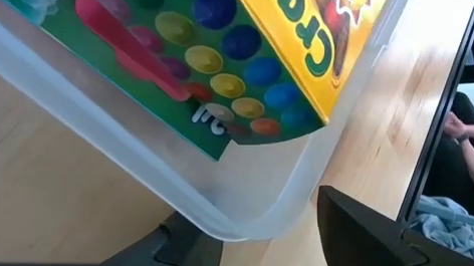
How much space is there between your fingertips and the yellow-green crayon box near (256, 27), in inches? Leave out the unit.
2.4
